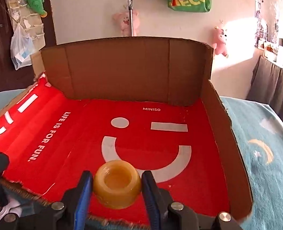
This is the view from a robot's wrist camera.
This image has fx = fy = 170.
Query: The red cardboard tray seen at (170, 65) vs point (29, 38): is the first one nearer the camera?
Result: Yes.
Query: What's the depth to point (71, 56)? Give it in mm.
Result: 314mm.
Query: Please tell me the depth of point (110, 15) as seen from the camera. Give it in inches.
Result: 44.9in.
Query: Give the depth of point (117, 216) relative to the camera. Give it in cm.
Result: 15.0cm.
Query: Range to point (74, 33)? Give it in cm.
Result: 123.7cm.
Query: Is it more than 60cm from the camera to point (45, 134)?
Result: No.
